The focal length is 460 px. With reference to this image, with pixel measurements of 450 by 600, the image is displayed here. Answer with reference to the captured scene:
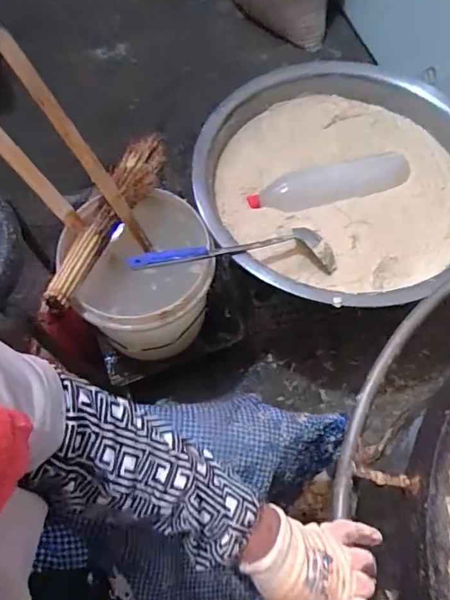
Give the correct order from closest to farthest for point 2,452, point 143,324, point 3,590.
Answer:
point 2,452, point 3,590, point 143,324

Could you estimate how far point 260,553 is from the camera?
0.406 m

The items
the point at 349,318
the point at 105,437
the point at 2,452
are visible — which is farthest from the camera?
the point at 349,318

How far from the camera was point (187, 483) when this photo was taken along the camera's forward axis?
38.1 cm

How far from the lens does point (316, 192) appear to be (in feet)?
2.905

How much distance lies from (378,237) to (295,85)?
387 mm

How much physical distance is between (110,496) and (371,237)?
66.9cm

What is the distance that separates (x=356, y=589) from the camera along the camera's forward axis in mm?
427

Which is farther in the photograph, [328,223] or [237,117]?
[237,117]

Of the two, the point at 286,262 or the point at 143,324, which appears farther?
the point at 286,262

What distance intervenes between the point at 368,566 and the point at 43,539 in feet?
1.029

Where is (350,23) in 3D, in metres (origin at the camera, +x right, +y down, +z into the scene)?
(0.388, -0.851, 1.508)

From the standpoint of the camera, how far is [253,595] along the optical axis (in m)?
0.571

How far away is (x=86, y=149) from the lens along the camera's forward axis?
74.2cm

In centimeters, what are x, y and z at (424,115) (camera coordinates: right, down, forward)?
(40.1, -36.7, 96.0)

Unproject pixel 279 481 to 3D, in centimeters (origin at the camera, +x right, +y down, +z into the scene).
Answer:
(7.0, 23.1, 57.2)

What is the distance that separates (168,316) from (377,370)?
1.132ft

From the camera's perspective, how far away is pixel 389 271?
2.735 ft

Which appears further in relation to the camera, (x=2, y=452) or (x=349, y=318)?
(x=349, y=318)

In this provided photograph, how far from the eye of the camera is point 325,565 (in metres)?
0.422

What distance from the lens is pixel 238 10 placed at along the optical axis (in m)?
2.127

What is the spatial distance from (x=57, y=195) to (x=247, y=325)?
48.6cm

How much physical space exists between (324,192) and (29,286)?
780mm
